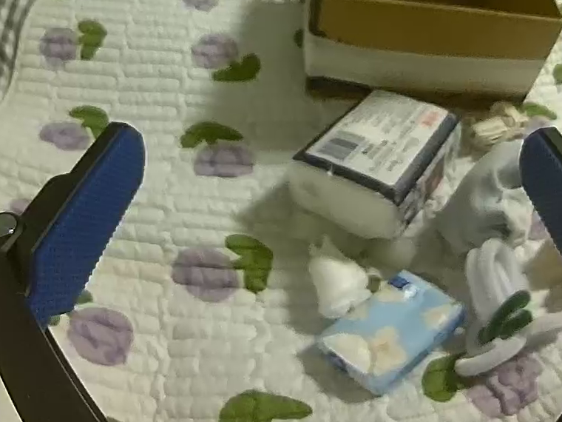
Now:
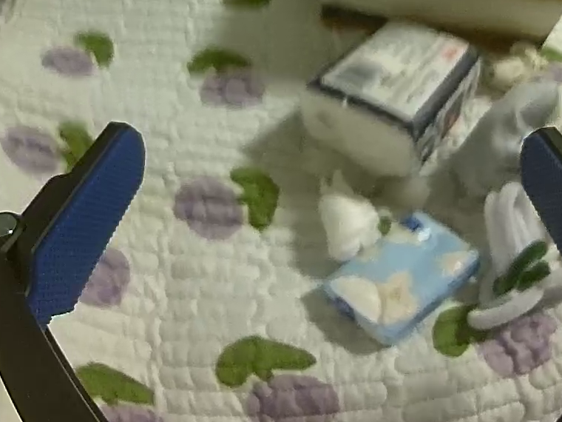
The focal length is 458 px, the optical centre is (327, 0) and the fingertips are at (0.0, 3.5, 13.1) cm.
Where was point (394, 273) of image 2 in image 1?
[382, 328]
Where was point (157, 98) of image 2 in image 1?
[152, 171]
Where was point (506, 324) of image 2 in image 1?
[493, 370]
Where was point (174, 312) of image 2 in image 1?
[176, 370]
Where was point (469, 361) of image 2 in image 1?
[457, 405]
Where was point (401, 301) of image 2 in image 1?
[389, 354]
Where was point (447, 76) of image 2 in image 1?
[426, 143]
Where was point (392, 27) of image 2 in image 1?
[373, 97]
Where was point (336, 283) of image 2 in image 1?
[329, 339]
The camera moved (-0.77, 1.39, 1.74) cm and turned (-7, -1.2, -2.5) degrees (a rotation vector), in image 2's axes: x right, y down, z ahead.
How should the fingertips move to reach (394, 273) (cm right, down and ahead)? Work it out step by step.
Same point in image 1: (382, 328)
Lens distortion: too large to triangulate
Depth: about 20.9 cm
Right of the camera: about 3.5 cm
Down from the camera: about 14.4 cm
Offset = (right, down, depth) - fingertips = (3.5, 14.4, 20.9) - (0.0, 3.5, 13.1) = (3.5, 10.9, 7.8) cm
Is that point where the fingertips would close? no
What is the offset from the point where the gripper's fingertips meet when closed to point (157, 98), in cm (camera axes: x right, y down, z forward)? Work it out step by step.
Same point in image 1: (152, 171)
Lens distortion: too large to triangulate
Depth: about 32.8 cm
Right of the camera: about -13.0 cm
Down from the camera: about 7.5 cm
Offset = (right, down, depth) - fingertips = (-13.0, 7.5, 32.8) - (0.0, 3.5, 13.1) = (-13.0, 4.0, 19.7) cm
Is that point where the fingertips would close? no
